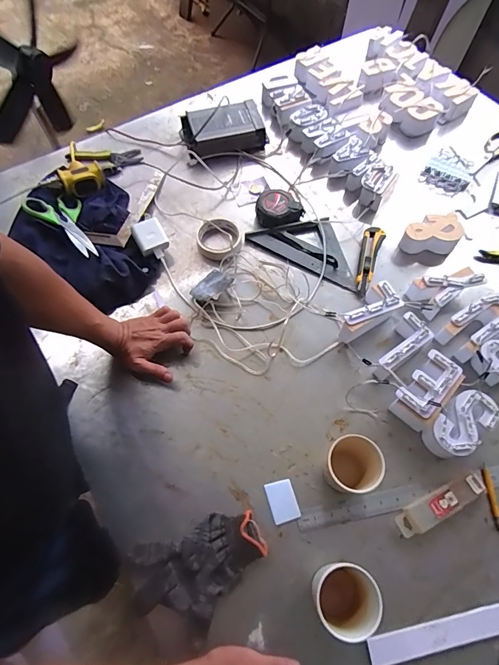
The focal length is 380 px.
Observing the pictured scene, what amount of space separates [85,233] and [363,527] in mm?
699

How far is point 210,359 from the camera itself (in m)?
0.67

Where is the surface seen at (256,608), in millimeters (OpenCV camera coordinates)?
(10, 373, 521)

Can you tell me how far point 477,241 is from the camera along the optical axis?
79.2cm

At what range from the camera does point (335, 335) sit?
26.91 inches

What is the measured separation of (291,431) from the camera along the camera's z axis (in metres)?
0.62

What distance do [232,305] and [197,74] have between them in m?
2.38

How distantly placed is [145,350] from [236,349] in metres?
0.15

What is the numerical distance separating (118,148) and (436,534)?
1.02m

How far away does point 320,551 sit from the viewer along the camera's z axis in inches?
21.64

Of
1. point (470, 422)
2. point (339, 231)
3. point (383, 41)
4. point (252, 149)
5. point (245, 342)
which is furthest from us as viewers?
point (383, 41)

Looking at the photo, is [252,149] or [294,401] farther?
[252,149]

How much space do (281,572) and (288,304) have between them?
425mm

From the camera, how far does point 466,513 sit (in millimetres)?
551

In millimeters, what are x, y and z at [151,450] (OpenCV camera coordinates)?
(-154, 186, 603)

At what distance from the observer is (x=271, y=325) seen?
69.3cm

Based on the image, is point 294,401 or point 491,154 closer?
point 294,401

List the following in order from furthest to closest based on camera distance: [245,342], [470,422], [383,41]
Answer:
[383,41]
[245,342]
[470,422]

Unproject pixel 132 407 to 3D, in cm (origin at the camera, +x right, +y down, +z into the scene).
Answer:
(-19.4, 12.4, 64.1)

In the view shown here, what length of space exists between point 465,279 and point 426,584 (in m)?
0.49

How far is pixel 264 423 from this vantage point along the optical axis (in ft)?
2.04

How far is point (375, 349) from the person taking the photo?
665 mm
